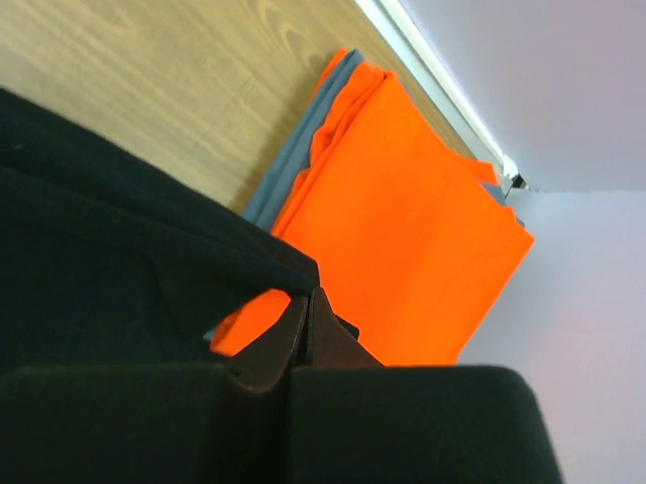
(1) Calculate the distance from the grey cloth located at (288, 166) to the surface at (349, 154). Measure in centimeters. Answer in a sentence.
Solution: The actual distance between the grey cloth located at (288, 166) and the surface at (349, 154) is close to 4.1 centimeters.
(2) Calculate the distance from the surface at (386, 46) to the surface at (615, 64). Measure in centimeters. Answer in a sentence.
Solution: The actual distance between the surface at (386, 46) and the surface at (615, 64) is close to 16.7 centimeters.
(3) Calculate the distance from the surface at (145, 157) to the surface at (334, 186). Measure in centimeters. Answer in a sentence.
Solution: The actual distance between the surface at (145, 157) and the surface at (334, 186) is close to 11.8 centimeters.
